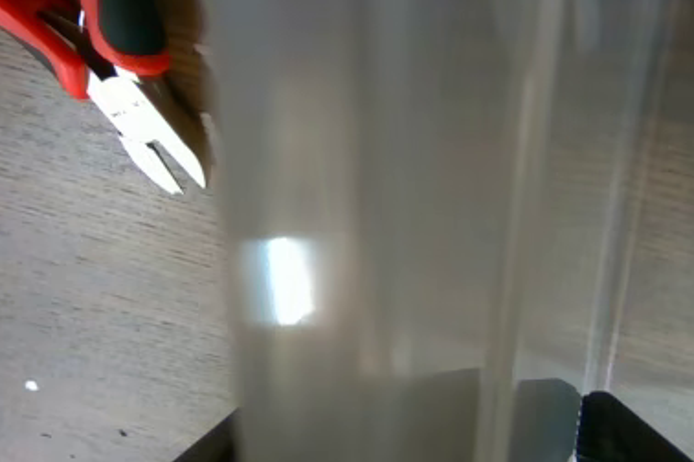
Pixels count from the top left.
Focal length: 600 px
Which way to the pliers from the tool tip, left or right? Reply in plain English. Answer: I'm going with left.
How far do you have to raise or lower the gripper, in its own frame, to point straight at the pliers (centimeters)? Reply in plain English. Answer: Nudge it 5.0 centimetres up.
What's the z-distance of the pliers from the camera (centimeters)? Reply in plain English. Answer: About 11.3 centimetres.
